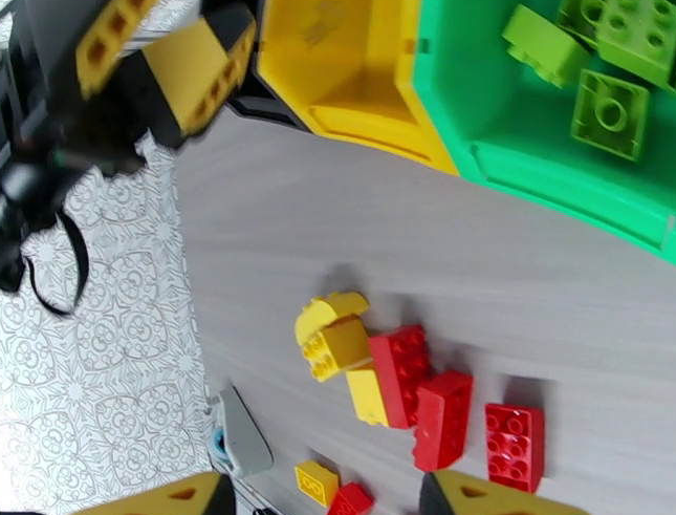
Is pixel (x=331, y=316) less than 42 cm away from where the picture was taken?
Yep
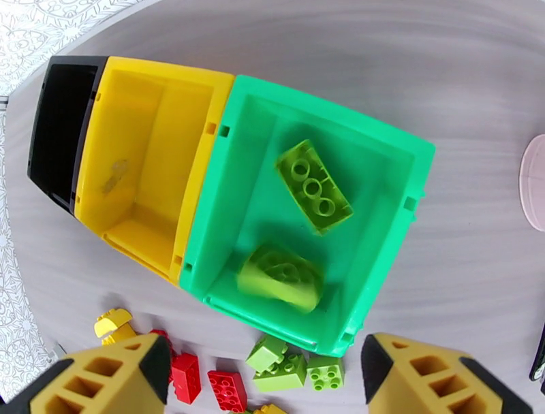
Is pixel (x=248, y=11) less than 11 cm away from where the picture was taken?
Nope
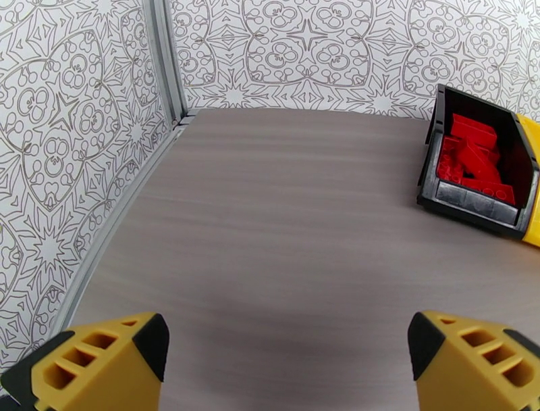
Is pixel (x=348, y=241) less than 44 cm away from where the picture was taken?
Yep
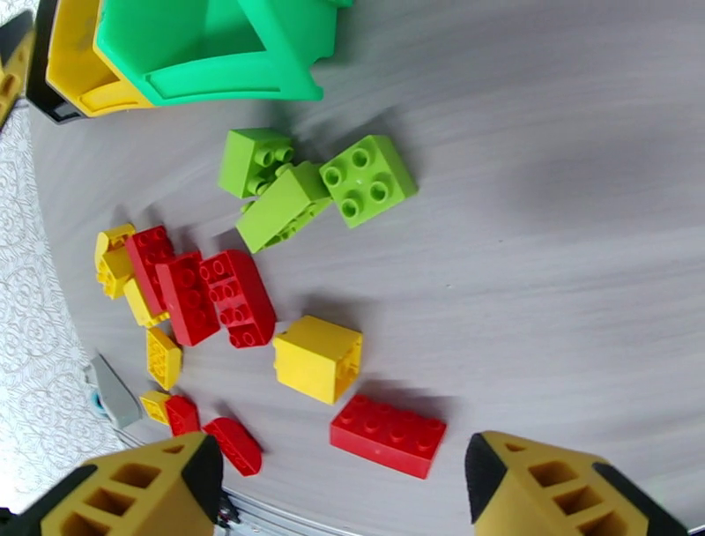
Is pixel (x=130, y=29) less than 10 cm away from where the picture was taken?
Nope
